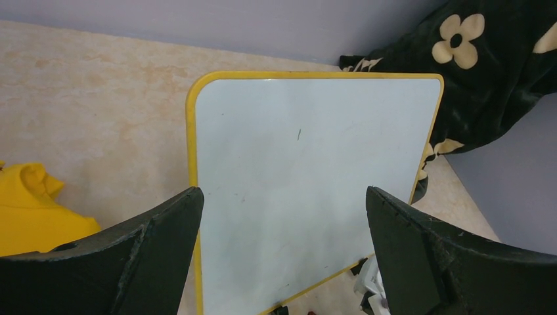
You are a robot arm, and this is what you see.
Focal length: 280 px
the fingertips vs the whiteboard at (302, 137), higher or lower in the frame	lower
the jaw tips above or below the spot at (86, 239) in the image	above
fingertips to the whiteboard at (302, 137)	12.6 cm
